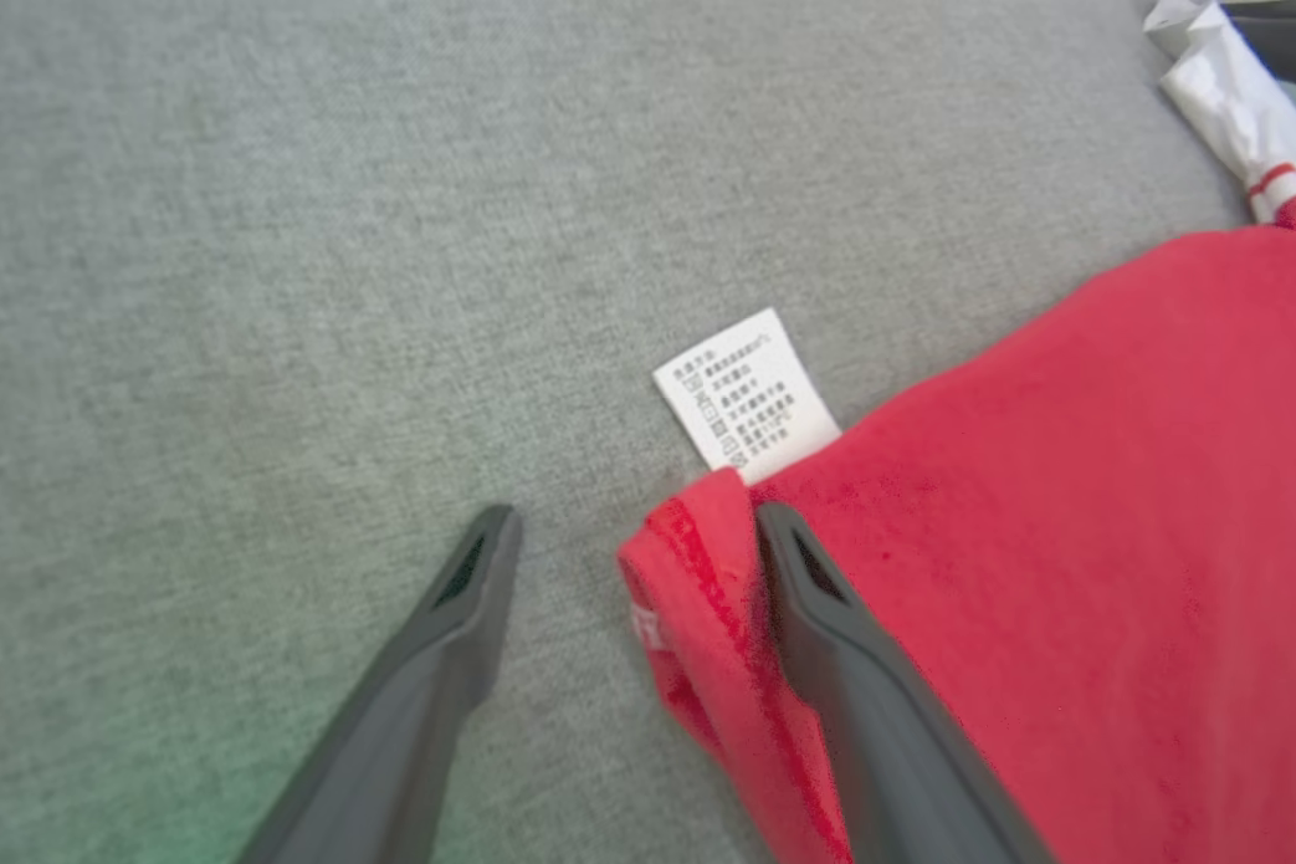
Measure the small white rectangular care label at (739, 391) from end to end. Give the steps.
Physical size ≈ 2.7 cm
Edge pixels: (709, 337), (782, 468)
Size in pixels = √((782 − 709)² + (468 − 337)²) = 150 px
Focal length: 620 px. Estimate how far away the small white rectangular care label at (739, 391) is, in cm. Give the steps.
Distance from the camera = focal length × physical size ÷ size in pixels = 620 × 2.7 ÷ 150 = 11.2 cm
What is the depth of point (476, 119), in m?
0.109
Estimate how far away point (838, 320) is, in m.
0.119
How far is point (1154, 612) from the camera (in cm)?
11.9
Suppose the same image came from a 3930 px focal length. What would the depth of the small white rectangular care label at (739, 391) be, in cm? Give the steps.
Distance from the camera = focal length × physical size ÷ size in pixels = 3930 × 2.7 ÷ 150 = 70.7 cm
